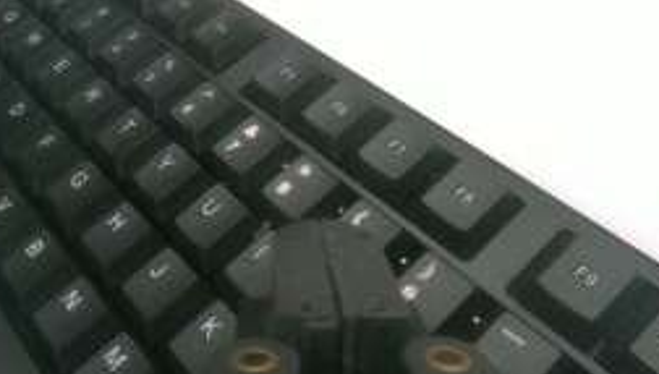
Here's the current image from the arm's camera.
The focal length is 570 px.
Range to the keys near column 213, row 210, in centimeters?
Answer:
13.0 cm
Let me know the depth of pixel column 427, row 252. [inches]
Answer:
4.7 in
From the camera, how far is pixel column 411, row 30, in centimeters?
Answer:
19.1 cm
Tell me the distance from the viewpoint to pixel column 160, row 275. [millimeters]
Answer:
122 mm
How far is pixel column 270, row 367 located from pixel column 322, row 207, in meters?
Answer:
0.065 m
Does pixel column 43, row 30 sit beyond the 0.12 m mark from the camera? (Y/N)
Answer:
Y
